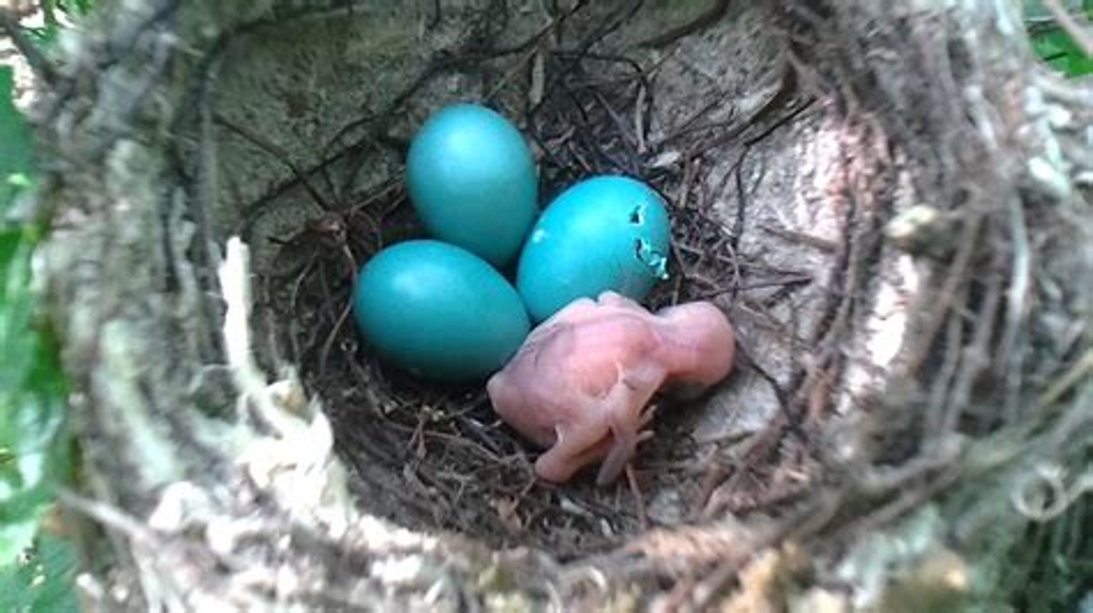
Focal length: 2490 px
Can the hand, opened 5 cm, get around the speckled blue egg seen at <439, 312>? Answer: Yes.
